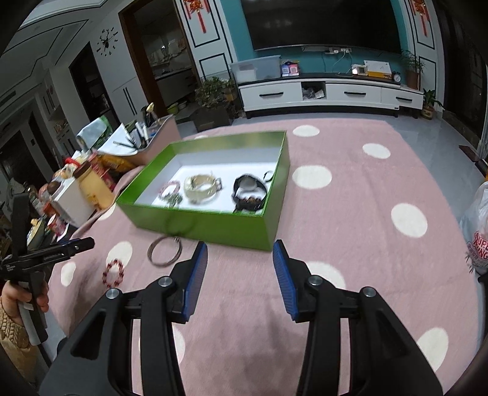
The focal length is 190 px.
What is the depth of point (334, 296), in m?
0.064
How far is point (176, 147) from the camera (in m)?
0.422
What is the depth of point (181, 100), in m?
3.199
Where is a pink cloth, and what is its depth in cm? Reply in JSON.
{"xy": [241, 344], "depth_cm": 15.5}
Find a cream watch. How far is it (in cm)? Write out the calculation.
Location: (192, 186)
Edges: (184, 194), (217, 178)
Span in the image = √((217 − 184)² + (194 − 178)²) = 37 px
Real span ≈ 6.6 cm
Depth = focal length × real span ÷ span in the image = 190 × 6.6 ÷ 37 = 33.9 cm
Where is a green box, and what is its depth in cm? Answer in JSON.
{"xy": [241, 228], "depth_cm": 21.4}
